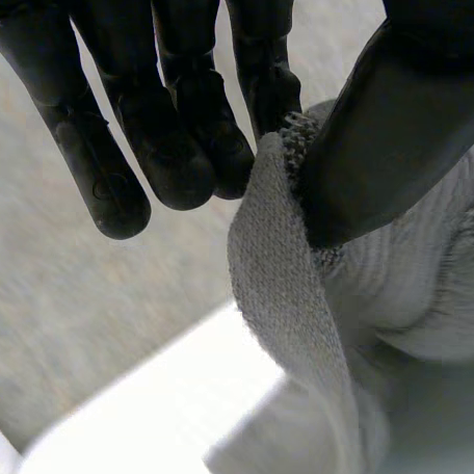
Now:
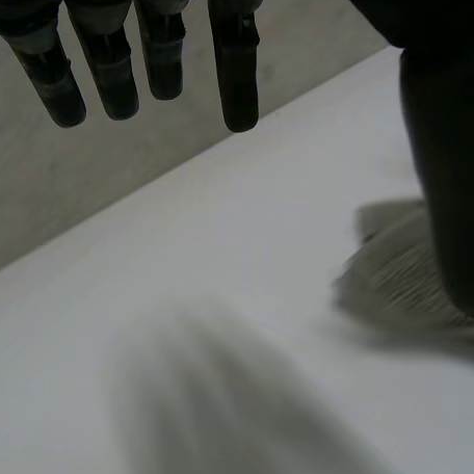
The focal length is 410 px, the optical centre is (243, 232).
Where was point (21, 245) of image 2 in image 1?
[151, 345]
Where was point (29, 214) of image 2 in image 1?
[159, 315]
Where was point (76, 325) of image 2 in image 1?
[236, 433]
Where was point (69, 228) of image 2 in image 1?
[193, 326]
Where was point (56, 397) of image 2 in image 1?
out of view
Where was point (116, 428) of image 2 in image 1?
out of view
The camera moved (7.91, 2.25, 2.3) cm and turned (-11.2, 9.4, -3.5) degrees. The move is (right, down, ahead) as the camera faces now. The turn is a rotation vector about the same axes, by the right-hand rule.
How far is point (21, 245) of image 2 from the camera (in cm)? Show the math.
Match in image 1: (151, 345)
Lens distortion: small
Without the rotation = (151, 345) rotated by (11.2, -9.4, 3.5) degrees = (77, 258)
Disparity in x = 77 - 21 = 56 px
Pixels from centre = 77 - 243 = -166 px
Depth = (focal length * move right - pixels from centre * move ahead) / disparity = (410 * 7.91 - (-166) * 2.3) / 56 = (3243.1 - (-381.8)) / 56 = 3624.9 / 56 = 64.7 cm
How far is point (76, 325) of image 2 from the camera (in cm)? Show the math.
Match in image 1: (236, 433)
Lens distortion: small
Without the rotation = (236, 433) rotated by (11.2, -9.4, 3.5) degrees = (161, 341)
Disparity in x = 161 - 76 = 85 px
Pixels from centre = 161 - 243 = -82 px
Depth = (focal length * move right - pixels from centre * move ahead) / disparity = (410 * 7.91 - (-82) * 2.3) / 85 = (3243.1 - (-188.6)) / 85 = 3431.7 / 85 = 40.4 cm
